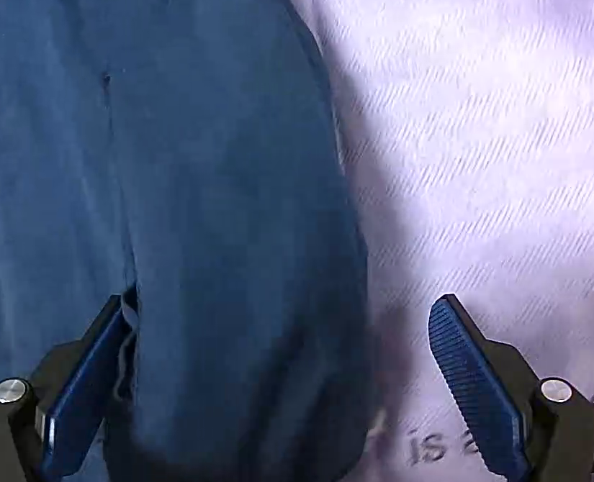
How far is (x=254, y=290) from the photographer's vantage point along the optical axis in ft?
0.377

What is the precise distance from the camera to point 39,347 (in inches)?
7.54

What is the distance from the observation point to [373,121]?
0.492ft

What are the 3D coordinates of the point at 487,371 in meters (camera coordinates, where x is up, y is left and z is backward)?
(-0.028, -0.040, -0.084)

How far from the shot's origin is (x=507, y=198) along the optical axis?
0.434ft

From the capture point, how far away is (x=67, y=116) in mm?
184

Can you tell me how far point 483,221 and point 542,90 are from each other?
0.048m

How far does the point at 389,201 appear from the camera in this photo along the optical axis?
0.490ft

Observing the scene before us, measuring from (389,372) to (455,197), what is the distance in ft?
0.214

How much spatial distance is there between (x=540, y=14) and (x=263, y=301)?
13.1 cm

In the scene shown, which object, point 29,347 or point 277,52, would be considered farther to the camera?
point 29,347

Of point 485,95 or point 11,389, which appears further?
point 485,95

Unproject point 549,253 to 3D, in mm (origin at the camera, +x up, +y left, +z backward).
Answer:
(-6, -82, -128)

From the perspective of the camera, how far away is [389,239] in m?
0.150

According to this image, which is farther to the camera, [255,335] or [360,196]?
[360,196]

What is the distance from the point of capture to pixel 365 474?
155 mm

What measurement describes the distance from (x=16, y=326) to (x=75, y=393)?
163 millimetres
